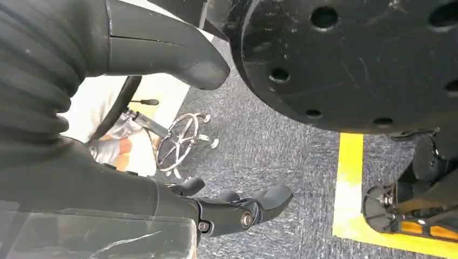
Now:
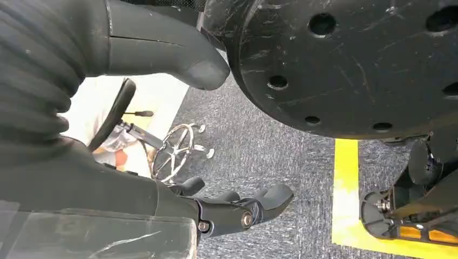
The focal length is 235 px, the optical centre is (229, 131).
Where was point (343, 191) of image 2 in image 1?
[346, 185]
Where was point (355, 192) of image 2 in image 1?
[357, 186]
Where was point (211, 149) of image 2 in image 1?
[216, 139]
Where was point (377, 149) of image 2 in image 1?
[383, 143]
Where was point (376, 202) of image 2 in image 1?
[379, 196]
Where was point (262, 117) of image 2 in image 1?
[267, 109]
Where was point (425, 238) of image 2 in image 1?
[427, 234]
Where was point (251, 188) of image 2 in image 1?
[254, 178]
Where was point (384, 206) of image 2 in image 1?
[387, 201]
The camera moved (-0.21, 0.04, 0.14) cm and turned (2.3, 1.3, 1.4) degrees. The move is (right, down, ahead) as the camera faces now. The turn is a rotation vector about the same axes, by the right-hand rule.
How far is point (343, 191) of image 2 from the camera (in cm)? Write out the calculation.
Same point in image 1: (346, 185)
Lens distortion: small
Without the rotation = (346, 185) rotated by (-2.3, -1.3, -1.4) degrees = (342, 192)
Disparity in x = 342 - 343 = -1 px, too small to triangulate
Estimated depth ~ 67.0 cm
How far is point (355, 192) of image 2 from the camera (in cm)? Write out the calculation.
Same point in image 1: (357, 186)
Lens distortion: small
Without the rotation = (357, 186) rotated by (-2.3, -1.3, -1.4) degrees = (353, 192)
Disparity in x = 353 - 355 = -2 px, too small to triangulate
Estimated depth ~ 64.9 cm
